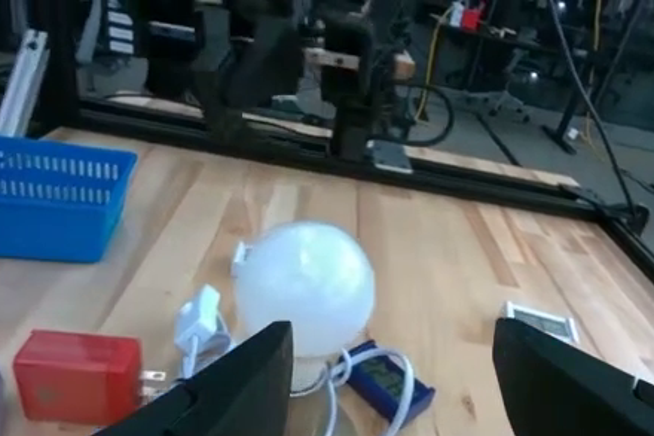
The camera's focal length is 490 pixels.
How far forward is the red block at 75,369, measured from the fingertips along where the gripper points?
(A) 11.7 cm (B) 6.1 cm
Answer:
(A)
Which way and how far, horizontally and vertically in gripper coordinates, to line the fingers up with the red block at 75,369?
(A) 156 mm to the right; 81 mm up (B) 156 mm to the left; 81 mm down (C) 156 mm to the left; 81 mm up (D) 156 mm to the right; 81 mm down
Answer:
(B)
